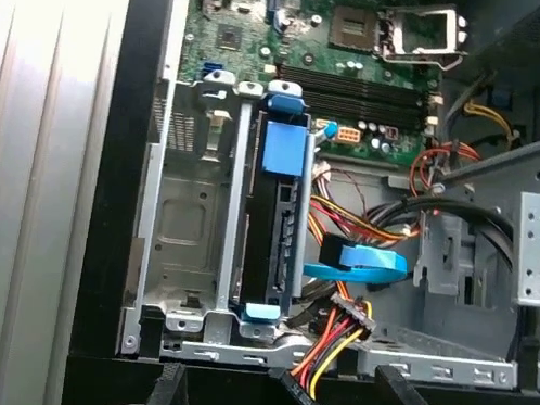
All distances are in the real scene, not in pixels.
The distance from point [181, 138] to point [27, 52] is 0.168m.
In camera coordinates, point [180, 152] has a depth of 0.351m.
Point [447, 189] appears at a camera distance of 0.368m.
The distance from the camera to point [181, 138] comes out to 0.315m.
